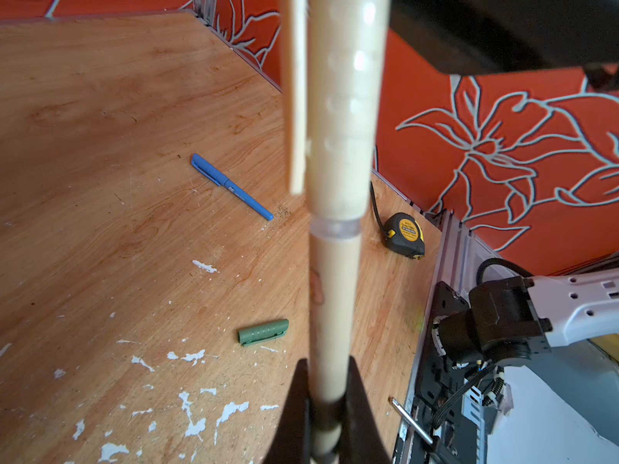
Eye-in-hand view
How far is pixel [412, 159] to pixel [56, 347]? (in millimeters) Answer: Roughly 622 mm.
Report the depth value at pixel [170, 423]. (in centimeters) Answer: It's roughly 23.8 cm from the lens.
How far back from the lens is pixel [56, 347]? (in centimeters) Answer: The camera is 23.3 cm from pixel [56, 347].
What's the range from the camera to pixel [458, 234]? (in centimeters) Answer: The depth is 57.8 cm.
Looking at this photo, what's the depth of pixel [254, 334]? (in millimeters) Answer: Pixel [254, 334] sits about 289 mm away.
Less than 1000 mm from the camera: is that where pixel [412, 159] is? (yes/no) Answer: Yes
